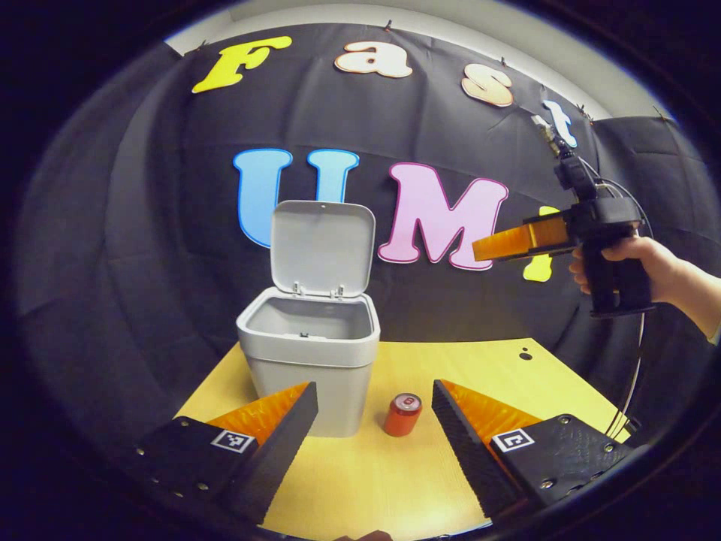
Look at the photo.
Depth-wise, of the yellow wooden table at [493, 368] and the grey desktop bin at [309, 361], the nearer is the grey desktop bin.
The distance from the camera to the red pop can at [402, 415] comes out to 0.364 metres.
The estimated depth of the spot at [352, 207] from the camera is 0.437 metres.
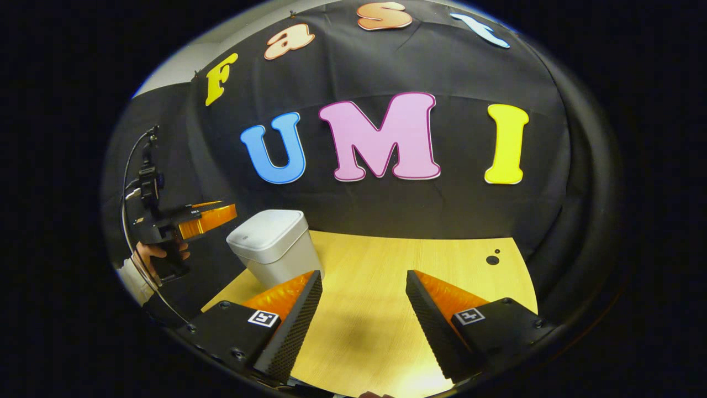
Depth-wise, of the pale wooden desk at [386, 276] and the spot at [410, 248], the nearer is the pale wooden desk at [386, 276].
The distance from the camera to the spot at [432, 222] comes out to 0.629 metres.
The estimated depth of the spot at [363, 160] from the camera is 0.572 metres.
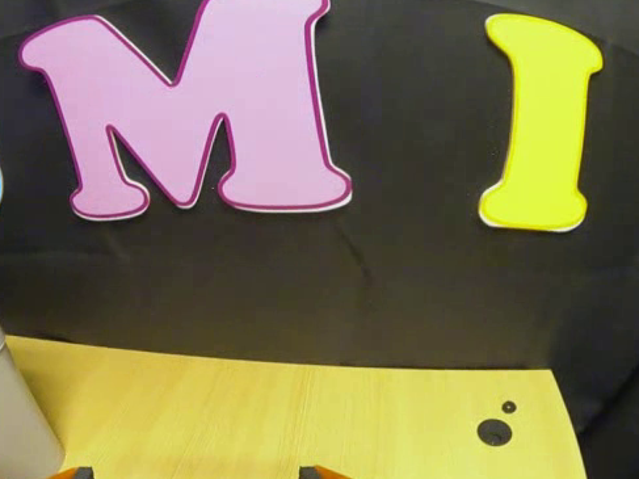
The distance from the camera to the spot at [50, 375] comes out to 0.613 metres.
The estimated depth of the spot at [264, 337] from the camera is 0.633 metres.
